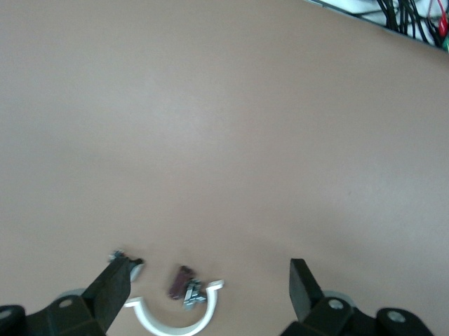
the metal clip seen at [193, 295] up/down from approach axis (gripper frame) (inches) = down: 8.5
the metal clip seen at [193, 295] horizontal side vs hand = left
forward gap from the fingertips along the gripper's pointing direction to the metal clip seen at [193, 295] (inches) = 13.9
